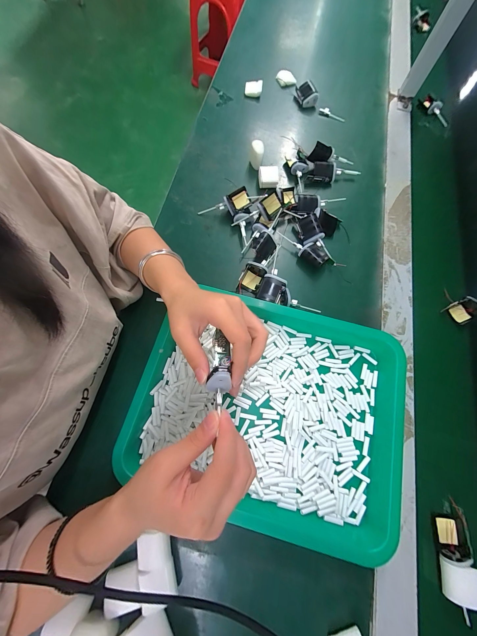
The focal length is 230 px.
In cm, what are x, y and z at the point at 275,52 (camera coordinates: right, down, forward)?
(9.0, -65.0, 55.4)

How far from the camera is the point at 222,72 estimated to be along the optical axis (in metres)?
0.492

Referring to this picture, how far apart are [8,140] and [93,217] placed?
80 millimetres

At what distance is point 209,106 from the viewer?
0.478 metres

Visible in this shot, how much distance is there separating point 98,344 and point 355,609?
0.404 metres

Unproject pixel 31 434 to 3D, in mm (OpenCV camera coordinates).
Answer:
(-184, 104, 202)

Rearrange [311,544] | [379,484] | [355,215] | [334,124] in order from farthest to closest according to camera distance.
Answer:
1. [334,124]
2. [355,215]
3. [379,484]
4. [311,544]

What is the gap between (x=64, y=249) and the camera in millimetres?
230

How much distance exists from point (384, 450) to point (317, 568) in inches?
6.02

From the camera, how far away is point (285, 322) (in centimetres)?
33.2

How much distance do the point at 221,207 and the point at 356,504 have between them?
0.465 meters

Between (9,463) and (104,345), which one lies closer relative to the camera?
(9,463)

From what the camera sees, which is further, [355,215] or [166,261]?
[355,215]

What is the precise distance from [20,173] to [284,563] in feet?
1.540

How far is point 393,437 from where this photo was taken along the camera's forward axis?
291mm

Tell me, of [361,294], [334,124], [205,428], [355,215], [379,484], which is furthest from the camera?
[334,124]

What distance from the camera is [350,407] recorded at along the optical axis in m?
0.307

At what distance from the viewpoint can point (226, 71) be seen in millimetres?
493

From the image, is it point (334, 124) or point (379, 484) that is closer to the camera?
point (379, 484)

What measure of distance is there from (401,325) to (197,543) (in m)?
0.403

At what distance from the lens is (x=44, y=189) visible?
201mm

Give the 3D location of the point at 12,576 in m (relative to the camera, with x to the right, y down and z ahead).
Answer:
(-0.155, 0.178, 0.156)

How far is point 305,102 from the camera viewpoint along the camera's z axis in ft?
1.581
